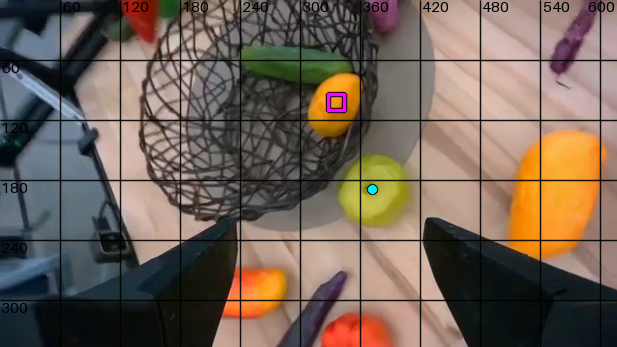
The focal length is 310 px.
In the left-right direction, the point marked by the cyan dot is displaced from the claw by 0.053 m to the right.
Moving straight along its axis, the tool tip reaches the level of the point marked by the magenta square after 0.241 m.
